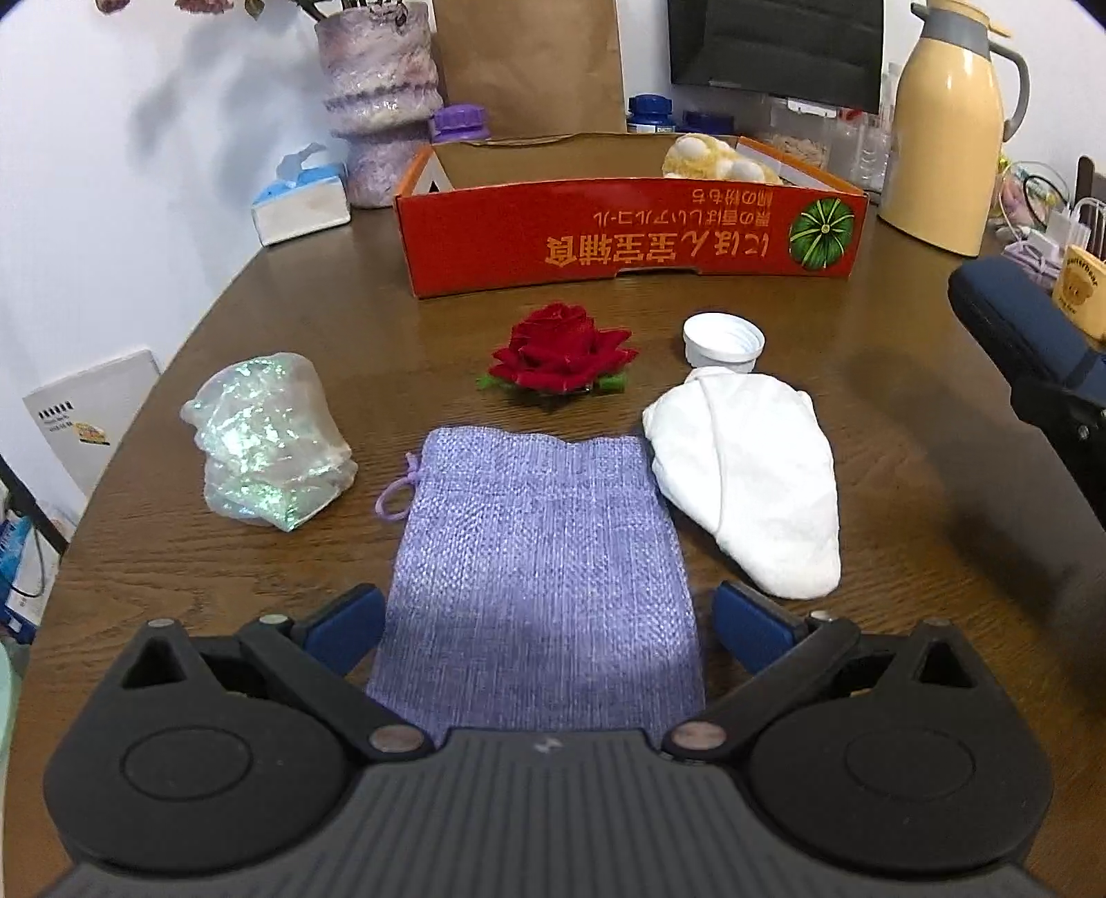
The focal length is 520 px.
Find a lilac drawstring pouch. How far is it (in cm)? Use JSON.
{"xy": [539, 603], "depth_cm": 15.3}
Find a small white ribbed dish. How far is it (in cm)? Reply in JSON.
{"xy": [716, 338], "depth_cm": 23.7}
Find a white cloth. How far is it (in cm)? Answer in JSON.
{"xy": [743, 459], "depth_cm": 17.9}
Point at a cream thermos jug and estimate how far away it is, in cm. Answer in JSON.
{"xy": [939, 144], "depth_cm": 34.7}
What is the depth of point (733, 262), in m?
0.317
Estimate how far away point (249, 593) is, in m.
0.162
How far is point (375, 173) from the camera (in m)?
0.475
